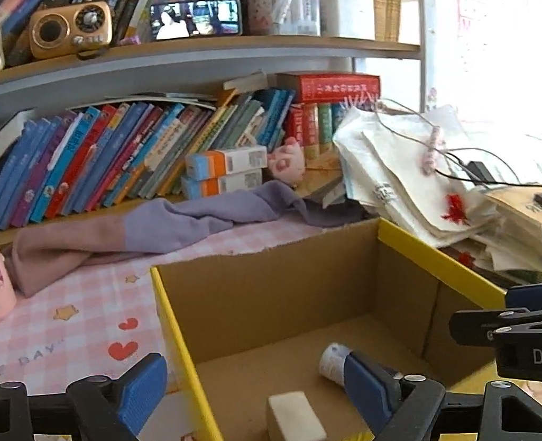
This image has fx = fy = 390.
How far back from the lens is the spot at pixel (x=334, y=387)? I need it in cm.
In camera coordinates, the spot at pixel (x=334, y=387) has a depth of 33.0 centimetres.
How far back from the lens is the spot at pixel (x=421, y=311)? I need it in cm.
In camera coordinates, the spot at pixel (x=421, y=311) has a depth of 34.9 centimetres.
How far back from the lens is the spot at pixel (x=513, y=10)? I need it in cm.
In camera coordinates, the spot at pixel (x=513, y=10) has a depth of 120.1 centimetres.
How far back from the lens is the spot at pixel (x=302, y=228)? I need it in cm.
In camera coordinates, the spot at pixel (x=302, y=228) has a depth of 66.2 centimetres.
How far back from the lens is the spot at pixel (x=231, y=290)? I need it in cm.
In camera coordinates, the spot at pixel (x=231, y=290) has a depth of 34.8 centimetres.
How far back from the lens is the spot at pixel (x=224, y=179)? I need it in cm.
In camera coordinates, the spot at pixel (x=224, y=179) has a depth of 70.0 centimetres.
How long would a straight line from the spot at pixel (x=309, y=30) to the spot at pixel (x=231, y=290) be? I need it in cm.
From the spot at pixel (x=309, y=30) to the spot at pixel (x=231, y=290) it is 50.7 centimetres.
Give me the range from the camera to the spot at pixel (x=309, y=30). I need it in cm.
The camera's distance to the spot at pixel (x=309, y=30) comes out to 64.2 centimetres.
